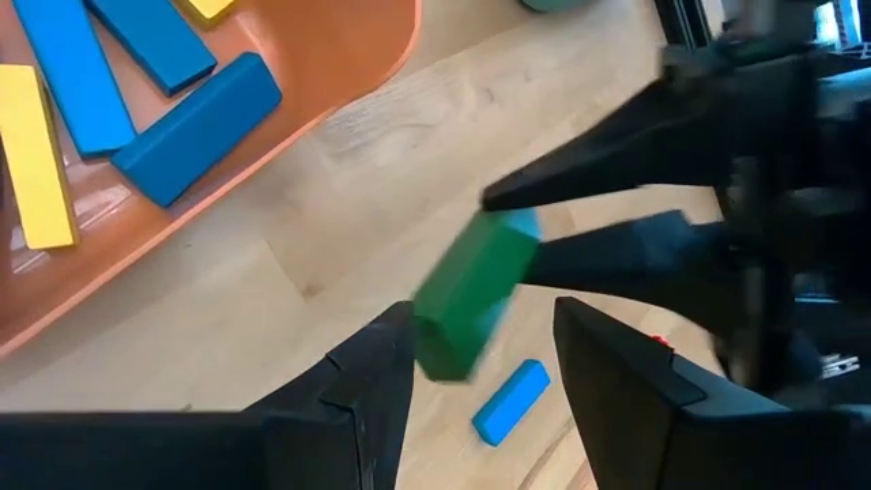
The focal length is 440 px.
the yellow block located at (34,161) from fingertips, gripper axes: Left by 18 cm, up by 3 cm, forward by 8 cm
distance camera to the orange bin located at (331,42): 22 cm
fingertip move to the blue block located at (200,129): Left by 13 cm, up by 4 cm, forward by 13 cm
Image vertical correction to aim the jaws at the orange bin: Up
